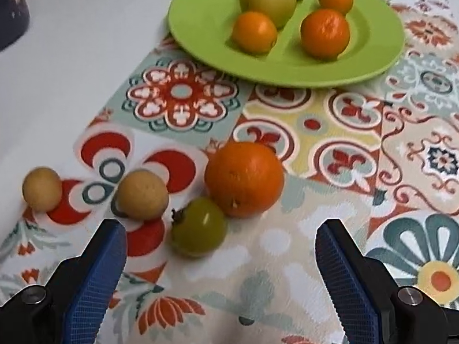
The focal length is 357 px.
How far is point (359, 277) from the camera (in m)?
0.085
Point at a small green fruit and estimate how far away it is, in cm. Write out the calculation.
Location: (199, 226)
Edges: (179, 210), (212, 251)
Size in the image = √((212 − 179)² + (251 − 210)²) = 53 px
True size ≈ 2.6 cm
Distance = focal length × true size ÷ size in the image = 357 × 2.6 ÷ 53 = 17.5 cm
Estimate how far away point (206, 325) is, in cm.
15.4
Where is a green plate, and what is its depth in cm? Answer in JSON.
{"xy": [381, 54], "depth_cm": 26.5}
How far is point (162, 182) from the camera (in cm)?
19.0
